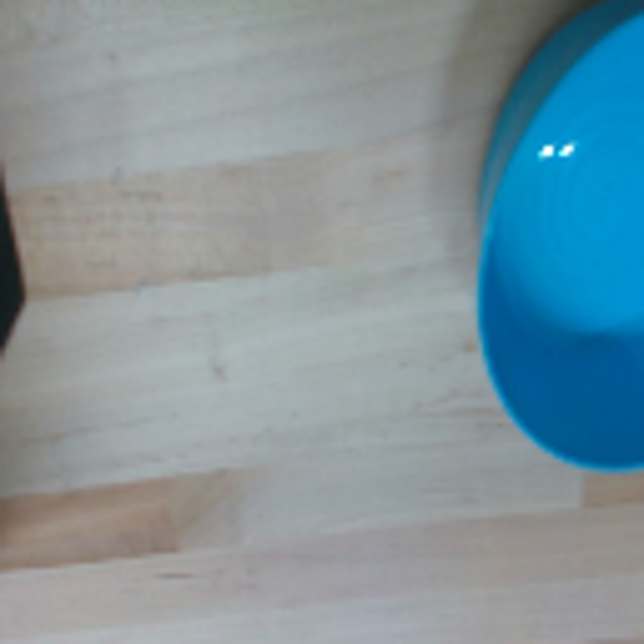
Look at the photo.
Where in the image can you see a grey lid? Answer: grey lid not found
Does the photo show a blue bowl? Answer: yes
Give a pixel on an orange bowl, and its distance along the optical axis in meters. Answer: orange bowl not found
